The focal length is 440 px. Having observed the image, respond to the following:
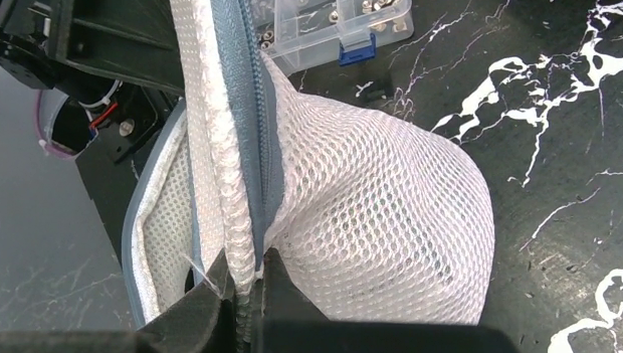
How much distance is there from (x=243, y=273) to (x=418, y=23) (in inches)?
11.48

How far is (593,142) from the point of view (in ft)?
0.880

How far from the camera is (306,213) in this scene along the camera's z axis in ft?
0.497

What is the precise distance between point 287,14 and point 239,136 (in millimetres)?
306

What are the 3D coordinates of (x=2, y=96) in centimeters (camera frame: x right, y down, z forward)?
(-43.3, -11.4, 57.8)

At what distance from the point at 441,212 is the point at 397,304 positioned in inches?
1.76

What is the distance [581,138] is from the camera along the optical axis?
272 millimetres

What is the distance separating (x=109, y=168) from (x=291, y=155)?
0.348m

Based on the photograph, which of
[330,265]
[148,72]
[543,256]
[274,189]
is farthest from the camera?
[543,256]

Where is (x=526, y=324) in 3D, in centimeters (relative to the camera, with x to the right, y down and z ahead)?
(11.9, 8.2, 24.7)

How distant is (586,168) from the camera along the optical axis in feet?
0.868

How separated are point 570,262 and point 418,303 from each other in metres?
0.127

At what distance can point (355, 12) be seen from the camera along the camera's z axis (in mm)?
369

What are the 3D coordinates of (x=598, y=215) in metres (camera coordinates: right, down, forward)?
(0.159, 0.022, 0.254)

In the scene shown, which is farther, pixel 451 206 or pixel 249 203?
pixel 451 206

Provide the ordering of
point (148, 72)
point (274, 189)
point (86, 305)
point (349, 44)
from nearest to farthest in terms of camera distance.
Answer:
point (274, 189) < point (148, 72) < point (349, 44) < point (86, 305)

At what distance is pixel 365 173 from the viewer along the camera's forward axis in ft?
0.546

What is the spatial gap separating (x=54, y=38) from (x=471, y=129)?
25.2 cm

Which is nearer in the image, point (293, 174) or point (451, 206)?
point (293, 174)

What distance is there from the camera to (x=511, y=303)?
25.3cm

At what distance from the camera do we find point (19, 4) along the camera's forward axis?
13.69 inches

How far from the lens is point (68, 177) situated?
45.5 centimetres

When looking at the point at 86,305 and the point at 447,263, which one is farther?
the point at 86,305
